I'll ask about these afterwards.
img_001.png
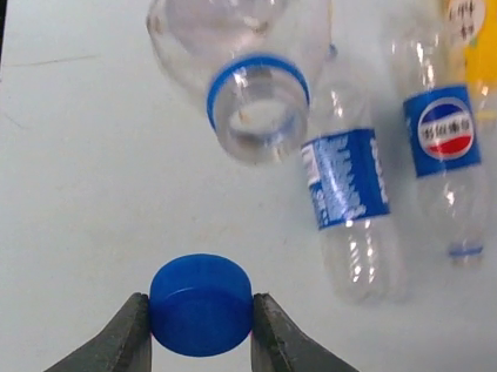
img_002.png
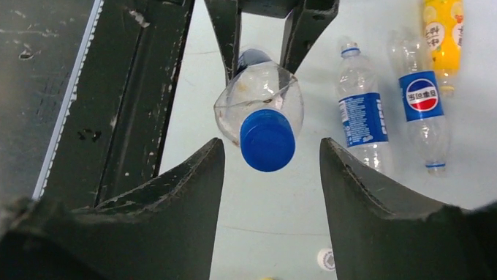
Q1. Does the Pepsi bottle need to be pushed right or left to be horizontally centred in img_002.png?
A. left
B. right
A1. A.

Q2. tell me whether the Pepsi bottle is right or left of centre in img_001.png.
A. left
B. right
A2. B.

